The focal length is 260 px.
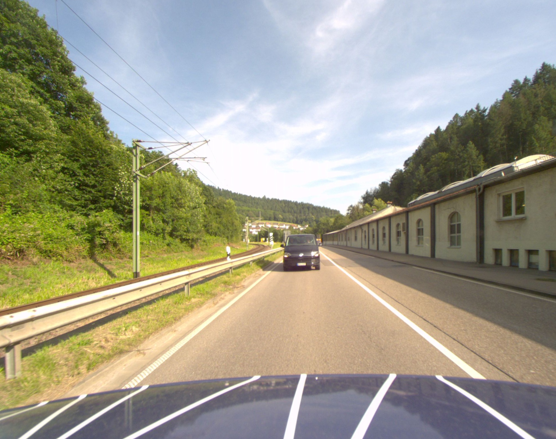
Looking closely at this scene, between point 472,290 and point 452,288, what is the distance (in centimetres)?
54

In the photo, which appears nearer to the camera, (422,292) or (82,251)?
(422,292)

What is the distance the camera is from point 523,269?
986cm

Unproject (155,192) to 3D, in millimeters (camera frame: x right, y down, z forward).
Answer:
(-13626, -2946, 31966)

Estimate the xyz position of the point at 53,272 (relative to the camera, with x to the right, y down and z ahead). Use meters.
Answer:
(-12.07, 2.98, 15.52)

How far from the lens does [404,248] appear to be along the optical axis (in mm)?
23199

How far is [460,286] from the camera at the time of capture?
7894 mm

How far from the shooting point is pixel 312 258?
44.2ft

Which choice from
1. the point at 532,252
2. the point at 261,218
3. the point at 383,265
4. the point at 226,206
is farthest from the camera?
the point at 226,206

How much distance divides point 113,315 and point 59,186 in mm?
31259

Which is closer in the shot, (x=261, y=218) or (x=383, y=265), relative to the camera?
(x=383, y=265)

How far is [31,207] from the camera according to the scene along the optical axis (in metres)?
21.8

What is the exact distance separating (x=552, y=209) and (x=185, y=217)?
111 ft

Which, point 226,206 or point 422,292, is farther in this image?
point 226,206

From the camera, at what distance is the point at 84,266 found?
60.0 feet

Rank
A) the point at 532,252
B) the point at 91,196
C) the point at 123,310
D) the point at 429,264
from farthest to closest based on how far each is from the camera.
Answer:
1. the point at 91,196
2. the point at 429,264
3. the point at 532,252
4. the point at 123,310

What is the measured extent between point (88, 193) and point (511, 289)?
35.5m

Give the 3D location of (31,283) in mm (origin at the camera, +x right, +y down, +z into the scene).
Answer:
(-11253, 3041, 13214)

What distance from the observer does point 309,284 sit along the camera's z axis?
389 inches

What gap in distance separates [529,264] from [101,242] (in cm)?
2545

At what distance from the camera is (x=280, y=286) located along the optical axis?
9.63 metres

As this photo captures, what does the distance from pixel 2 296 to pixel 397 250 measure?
26.7 m

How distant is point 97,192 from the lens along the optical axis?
101 feet
